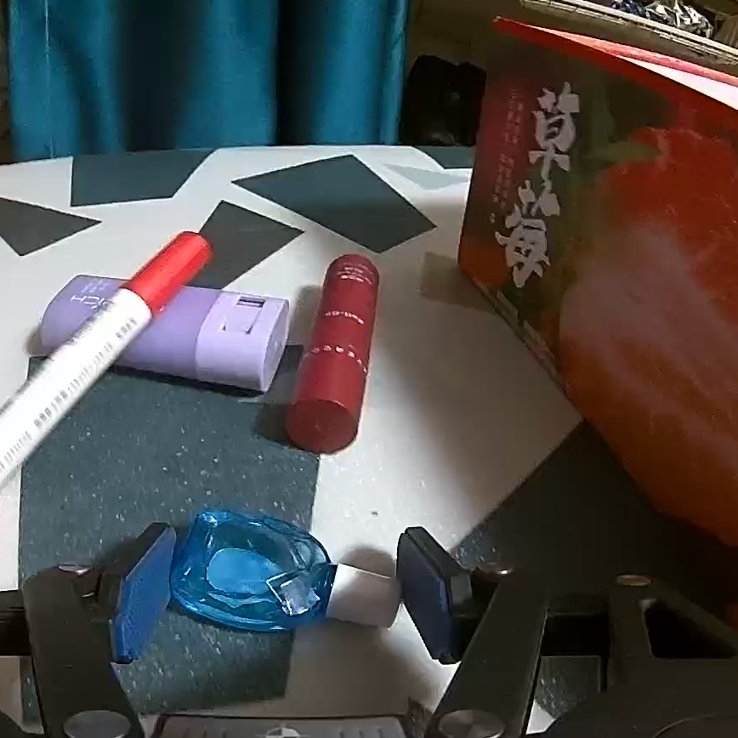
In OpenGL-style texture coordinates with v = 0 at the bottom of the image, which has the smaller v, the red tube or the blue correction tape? the blue correction tape
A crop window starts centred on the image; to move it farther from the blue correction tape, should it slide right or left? right
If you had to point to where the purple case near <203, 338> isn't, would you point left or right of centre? right
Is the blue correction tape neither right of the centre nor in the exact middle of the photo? yes
